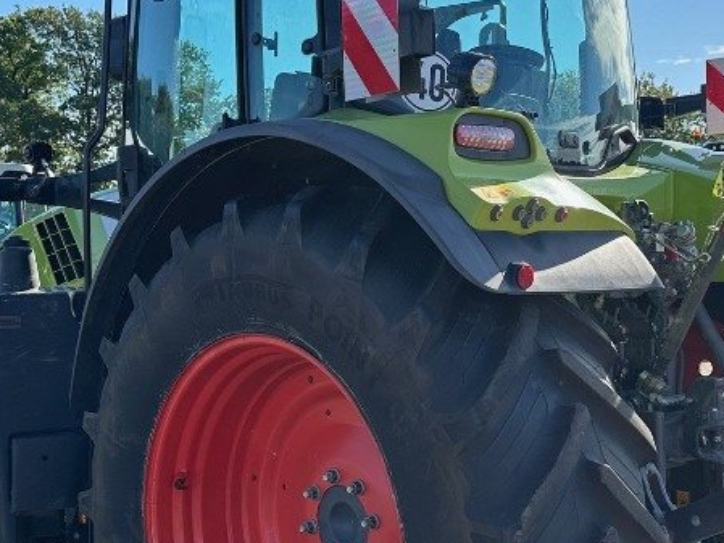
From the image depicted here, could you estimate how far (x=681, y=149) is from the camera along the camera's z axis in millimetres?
3488

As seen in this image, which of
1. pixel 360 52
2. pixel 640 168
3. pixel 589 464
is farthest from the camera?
pixel 640 168

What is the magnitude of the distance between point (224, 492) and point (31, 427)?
0.89 m

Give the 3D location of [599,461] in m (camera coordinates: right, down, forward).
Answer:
(0.45, 0.36, 2.14)

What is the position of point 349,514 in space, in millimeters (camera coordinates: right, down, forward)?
(-30, 584, 2731)

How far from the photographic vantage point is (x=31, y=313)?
375cm

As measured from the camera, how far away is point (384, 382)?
2279mm

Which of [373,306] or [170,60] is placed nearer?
[373,306]

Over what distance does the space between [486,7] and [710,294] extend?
108 centimetres

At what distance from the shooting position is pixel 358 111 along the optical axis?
2863mm

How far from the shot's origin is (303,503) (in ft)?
9.83

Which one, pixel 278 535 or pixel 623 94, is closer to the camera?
pixel 278 535

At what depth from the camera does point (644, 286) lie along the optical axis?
237 cm

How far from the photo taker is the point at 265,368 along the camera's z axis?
2911 millimetres

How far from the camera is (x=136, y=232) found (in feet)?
10.2

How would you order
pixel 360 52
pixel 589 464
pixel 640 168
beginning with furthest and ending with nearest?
pixel 640 168 → pixel 360 52 → pixel 589 464

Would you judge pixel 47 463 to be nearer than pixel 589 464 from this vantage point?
No

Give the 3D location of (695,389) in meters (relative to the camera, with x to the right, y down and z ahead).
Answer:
(0.84, 0.30, 2.83)

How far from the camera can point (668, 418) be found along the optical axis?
109 inches

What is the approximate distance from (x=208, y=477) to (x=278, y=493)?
0.63 ft

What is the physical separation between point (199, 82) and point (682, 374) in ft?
5.69

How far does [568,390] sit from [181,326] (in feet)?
3.34

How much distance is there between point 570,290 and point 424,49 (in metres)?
0.65
